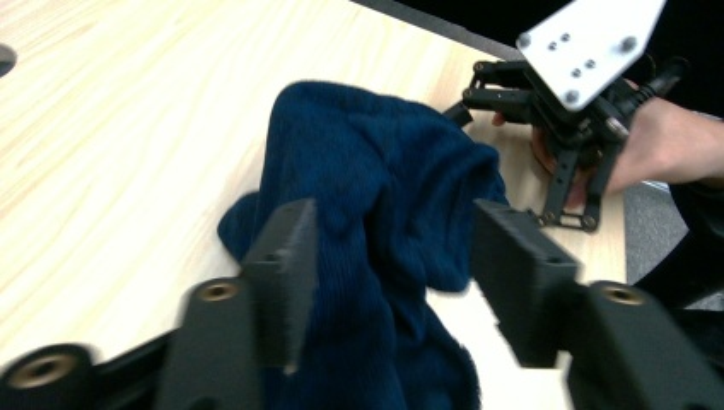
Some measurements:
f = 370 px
Q1. distance camera the blue garment located at column 376, row 190
I need it in cm.
A1. 17.7 cm

Q2. Estimate the real-world distance between point column 272, row 335 and the blue garment located at column 376, row 190. I need it in cm.
A2. 11.1 cm

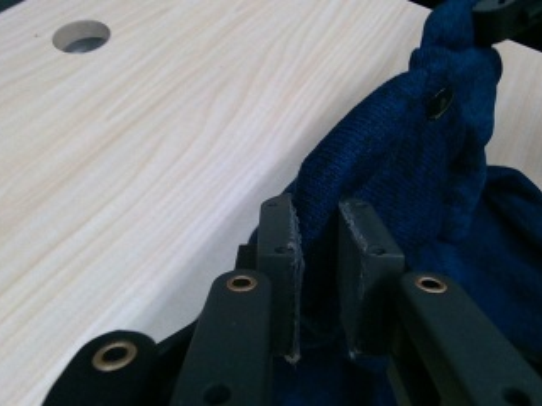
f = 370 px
Q3. distance camera point column 397, row 122
I need it in cm.
A3. 12.1 cm

Q4. Estimate the real-world distance between point column 4, row 181 and point column 188, row 158. I need it in cm.
A4. 12.3 cm

